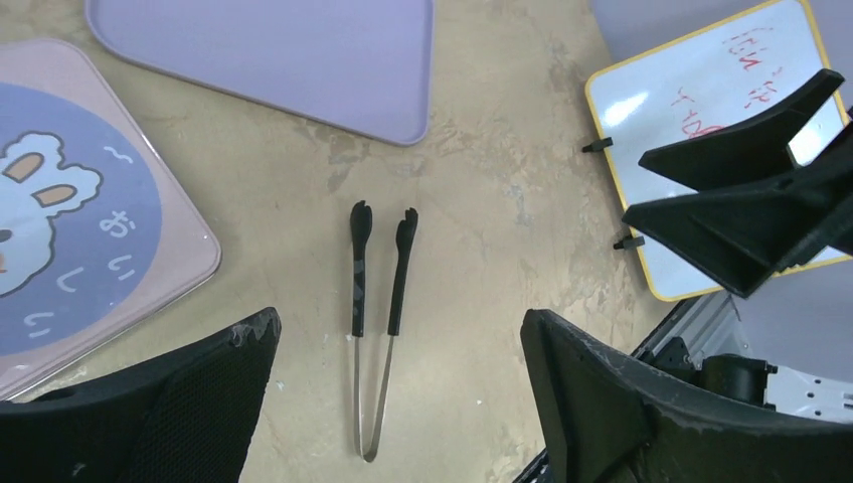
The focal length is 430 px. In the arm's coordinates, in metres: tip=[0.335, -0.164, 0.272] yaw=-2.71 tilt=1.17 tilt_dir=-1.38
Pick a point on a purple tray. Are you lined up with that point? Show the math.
Purple tray: at (327, 59)
Going straight down, the gripper lands at: (269, 347)
Gap right in the image ≈ 0.024 m
Gap up in the image ≈ 0.286 m
Image right, in the arm's axes = (cos(yaw), sin(yaw)) = (cos(-2.71), sin(-2.71)) = (-0.908, -0.418)
Image up, in the arm's axes = (-sin(yaw), cos(yaw)) = (0.418, -0.908)
Move = gap right × image right + gap up × image up = 0.024 × (-0.908, -0.418) + 0.286 × (0.418, -0.908) = (0.098, -0.270) m
Goal = tip + move = (0.335, -0.164) + (0.098, -0.270) = (0.433, -0.434) m
Distance to move = √(0.098² + (-0.270)²) = 0.287 m
Lined up (within 0.02 m)? 0.287 ≥ 0.02, so no
